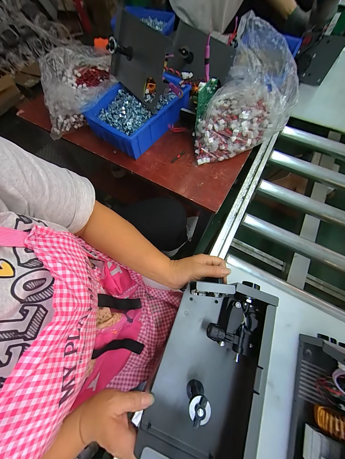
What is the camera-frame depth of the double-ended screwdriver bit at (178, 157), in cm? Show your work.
Edge pixels: (171, 162), (184, 151)
Physical span across the line of sight ≈ 5.5 cm
Span in the image = √((184 − 171)² + (162 − 151)²) = 17 px
Focal length ≈ 170 px
Distance = focal length × physical span / span in the image = 170 × 5.5 / 17 = 55.0 cm
